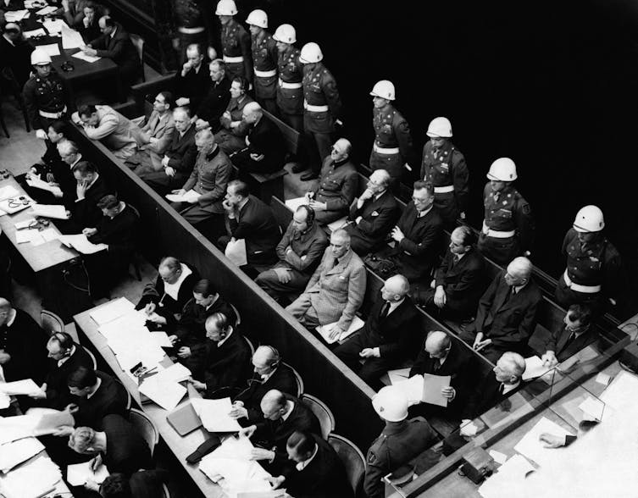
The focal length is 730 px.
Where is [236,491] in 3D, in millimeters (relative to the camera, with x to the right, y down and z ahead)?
(-510, 1505, 4556)

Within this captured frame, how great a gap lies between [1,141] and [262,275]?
5.12 m

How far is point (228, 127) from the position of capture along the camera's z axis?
845cm

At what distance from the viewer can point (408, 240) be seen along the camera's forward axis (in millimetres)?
6410

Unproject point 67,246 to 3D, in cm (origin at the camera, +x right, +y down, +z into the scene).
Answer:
(-232, -3, 679)

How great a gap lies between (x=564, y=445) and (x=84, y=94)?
8.13 metres

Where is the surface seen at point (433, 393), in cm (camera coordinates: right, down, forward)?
(81, 102, 521)

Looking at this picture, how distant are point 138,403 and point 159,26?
6427 millimetres

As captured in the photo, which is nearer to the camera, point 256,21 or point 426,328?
point 426,328

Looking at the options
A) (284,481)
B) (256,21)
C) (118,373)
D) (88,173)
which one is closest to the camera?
(284,481)

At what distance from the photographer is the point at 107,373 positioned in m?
5.78

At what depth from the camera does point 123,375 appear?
5.54 meters

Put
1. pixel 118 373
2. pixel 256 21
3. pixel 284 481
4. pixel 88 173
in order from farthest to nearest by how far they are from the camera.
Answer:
pixel 256 21, pixel 88 173, pixel 118 373, pixel 284 481

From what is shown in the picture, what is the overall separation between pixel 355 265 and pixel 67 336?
90.5 inches

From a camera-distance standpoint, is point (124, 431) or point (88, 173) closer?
point (124, 431)

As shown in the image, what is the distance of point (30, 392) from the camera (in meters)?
5.47

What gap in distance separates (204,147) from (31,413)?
3180 mm

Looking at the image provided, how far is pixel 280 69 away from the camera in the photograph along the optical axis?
27.5ft

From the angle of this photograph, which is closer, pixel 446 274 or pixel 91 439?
pixel 91 439

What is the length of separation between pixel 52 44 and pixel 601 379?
8.65m

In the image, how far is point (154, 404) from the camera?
5.27m

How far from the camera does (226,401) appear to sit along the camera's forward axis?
205 inches

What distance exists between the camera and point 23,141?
9.65 m
